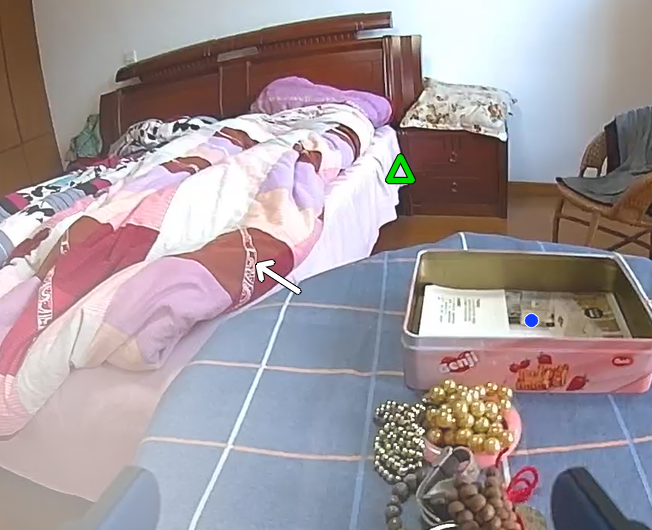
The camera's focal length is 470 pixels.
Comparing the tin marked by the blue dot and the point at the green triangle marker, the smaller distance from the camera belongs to the tin marked by the blue dot.
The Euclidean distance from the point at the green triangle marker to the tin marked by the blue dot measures 186 cm.
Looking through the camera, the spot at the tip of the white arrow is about 79 cm away.
